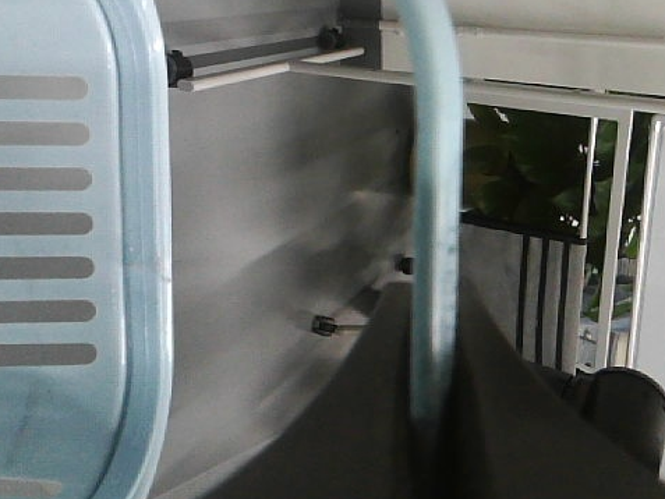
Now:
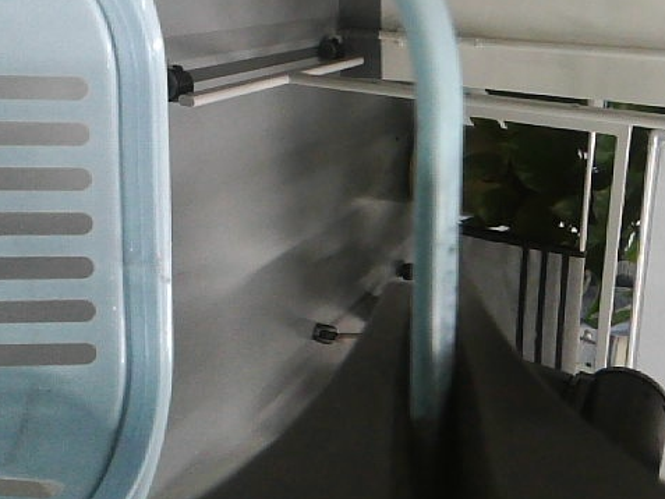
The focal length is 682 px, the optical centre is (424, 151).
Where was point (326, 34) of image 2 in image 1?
[327, 23]
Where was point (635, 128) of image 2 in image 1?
[636, 114]
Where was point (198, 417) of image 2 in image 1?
[196, 407]
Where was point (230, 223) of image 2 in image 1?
[229, 212]
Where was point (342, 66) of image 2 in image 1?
[342, 55]
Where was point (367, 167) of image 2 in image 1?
[366, 160]
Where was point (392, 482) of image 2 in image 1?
on the gripper
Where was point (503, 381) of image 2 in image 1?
on the gripper
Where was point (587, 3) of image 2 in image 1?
out of view
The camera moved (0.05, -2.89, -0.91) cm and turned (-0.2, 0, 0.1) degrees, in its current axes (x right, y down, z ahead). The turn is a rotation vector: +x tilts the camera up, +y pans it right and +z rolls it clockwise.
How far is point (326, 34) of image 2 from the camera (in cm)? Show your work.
In image 1: (327, 23)
Lens distortion: small
Corrected for the turn = (327, 23) rotated by (0.2, 0, -0.1) degrees = (327, 21)
Parallax in y = 21 - 34 = -13 px
Pixels from centre = 21 - 151 = -130 px
Depth = (focal length × move down - pixels from centre × move ahead) / parallax = (682 × (-2.89) - (-130) × (-0.91)) / (-13) = (-1970.98 - 118.3) / (-13) = -2089.28 / (-13) = 160.7 cm
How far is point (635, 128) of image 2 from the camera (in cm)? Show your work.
In image 1: (636, 114)
Lens distortion: small
Corrected for the turn = (636, 114) rotated by (0.2, 0, -0.1) degrees = (636, 111)
Parallax in y = 111 - 128 = -17 px
Pixels from centre = 111 - 151 = -40 px
Depth = (focal length × move down - pixels from centre × move ahead) / parallax = (682 × (-2.89) - (-40) × (-0.91)) / (-17) = (-1970.98 - 36.4) / (-17) = -2007.38 / (-17) = 118.1 cm
